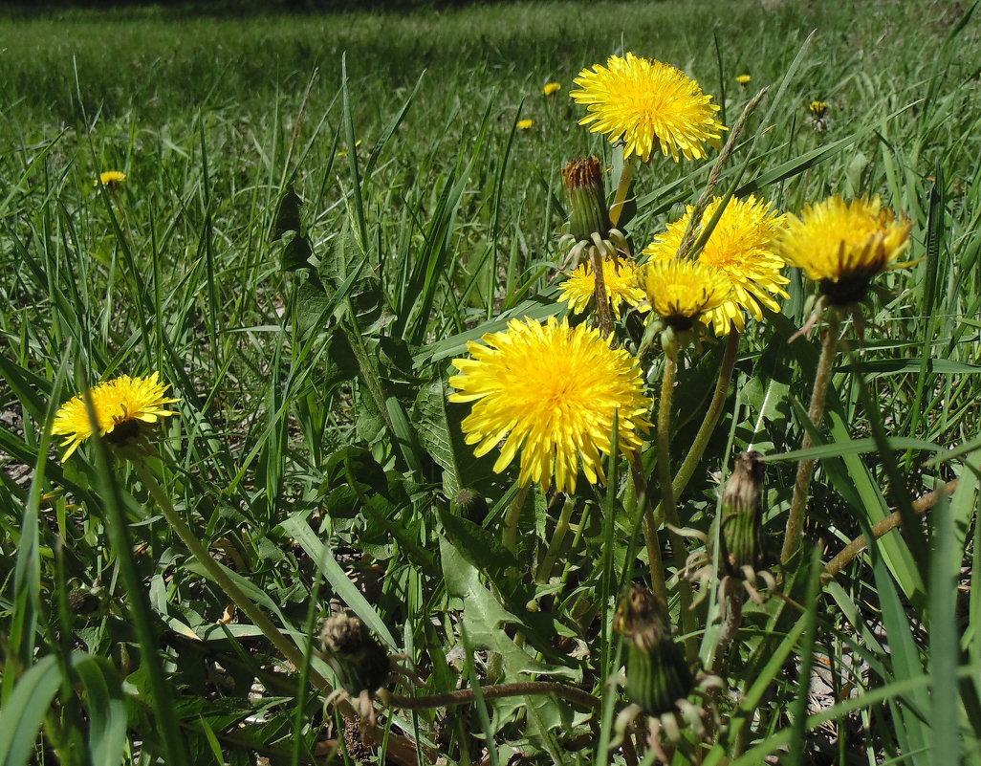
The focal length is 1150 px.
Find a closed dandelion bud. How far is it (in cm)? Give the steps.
Pixel: (651, 654)
Edges: (634, 585), (667, 711)
Size in the image = √((667 - 634)² + (711 - 585)²) = 130 px
Physical size ≈ 2.3 cm
Depth = focal length × physical size / size in the image = 1150 × 2.3 / 130 = 20.3 cm
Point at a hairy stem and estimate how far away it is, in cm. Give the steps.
Pixel: (807, 441)
Edges: (786, 562), (835, 311)
Size in the image = √((835 - 786)² + (562 - 311)²) = 256 px
Physical size ≈ 5.3 cm
Depth = focal length × physical size / size in the image = 1150 × 5.3 / 256 = 23.8 cm
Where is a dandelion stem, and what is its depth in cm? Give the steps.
Pixel: (669, 497)
Edges: (666, 353), (689, 659)
Size in the image = √((689 - 666)² + (659 - 353)²) = 307 px
Physical size ≈ 6.9 cm
Depth = focal length × physical size / size in the image = 1150 × 6.9 / 307 = 25.8 cm
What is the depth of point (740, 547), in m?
0.225
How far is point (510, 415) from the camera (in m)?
0.249
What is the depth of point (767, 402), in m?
0.334
